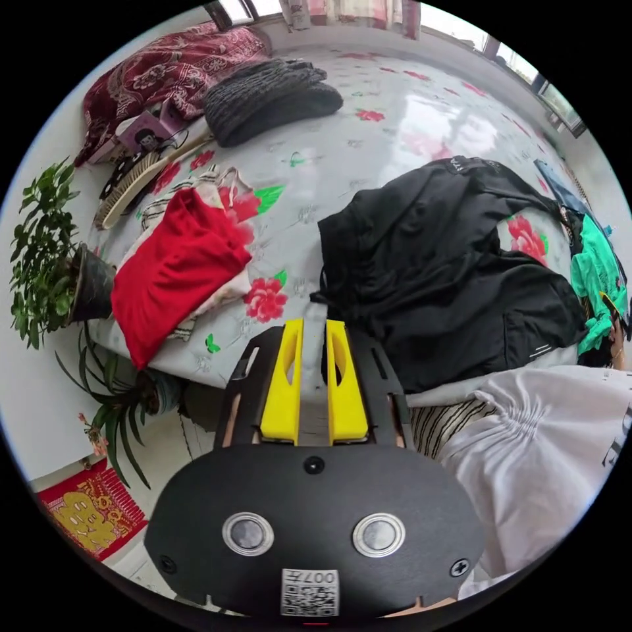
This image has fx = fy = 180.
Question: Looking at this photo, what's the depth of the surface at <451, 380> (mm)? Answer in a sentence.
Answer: The picture puts the surface at <451, 380> at a depth of 212 mm.

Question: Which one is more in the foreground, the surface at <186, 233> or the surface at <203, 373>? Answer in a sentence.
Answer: Of the surface at <186, 233> and the surface at <203, 373>, the shallower in depth is the surface at <186, 233>.

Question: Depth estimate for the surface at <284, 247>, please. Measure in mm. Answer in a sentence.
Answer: The z-distance from the camera to the surface at <284, 247> is 248 mm.

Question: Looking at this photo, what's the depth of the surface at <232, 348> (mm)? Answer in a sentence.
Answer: From the viewpoint of this photo, the surface at <232, 348> is 247 mm away.

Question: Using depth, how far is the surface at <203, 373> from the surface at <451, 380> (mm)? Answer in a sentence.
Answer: A straight line from the surface at <203, 373> to the surface at <451, 380> would be 373 mm long.

